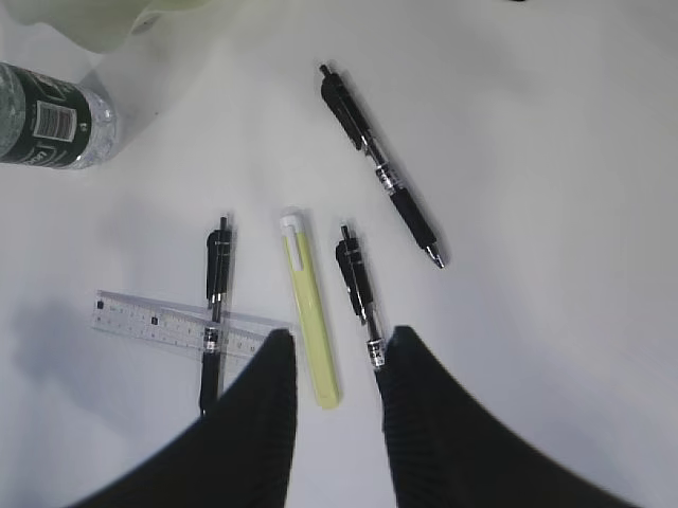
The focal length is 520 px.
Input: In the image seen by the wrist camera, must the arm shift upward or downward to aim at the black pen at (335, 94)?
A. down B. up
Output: B
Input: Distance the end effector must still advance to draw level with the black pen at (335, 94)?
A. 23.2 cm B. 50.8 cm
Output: A
